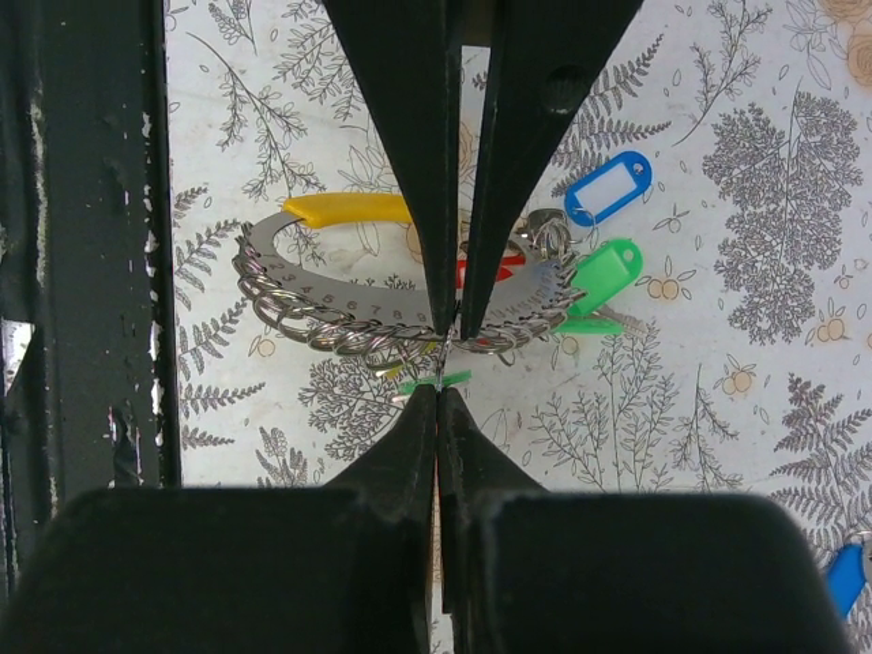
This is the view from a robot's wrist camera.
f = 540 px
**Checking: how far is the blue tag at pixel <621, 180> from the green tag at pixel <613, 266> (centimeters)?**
4.4 centimetres.

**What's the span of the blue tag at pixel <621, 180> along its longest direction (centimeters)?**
4.5 centimetres.

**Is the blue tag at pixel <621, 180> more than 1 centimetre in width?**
Yes.

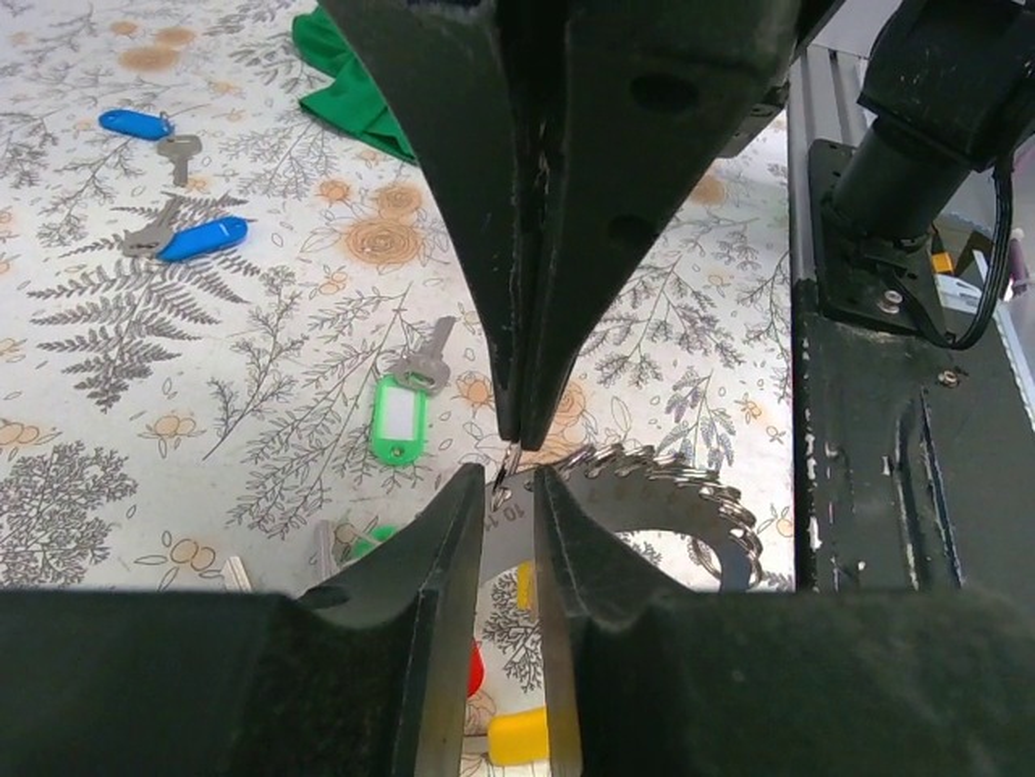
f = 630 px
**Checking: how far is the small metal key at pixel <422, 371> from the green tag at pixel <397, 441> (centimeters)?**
4.0 centimetres.

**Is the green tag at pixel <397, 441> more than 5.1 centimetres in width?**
No.

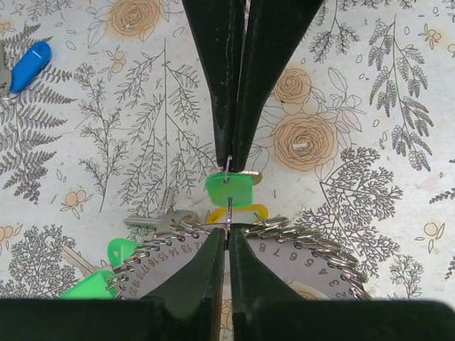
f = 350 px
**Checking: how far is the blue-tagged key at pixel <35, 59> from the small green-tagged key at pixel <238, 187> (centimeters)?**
22.5 centimetres.

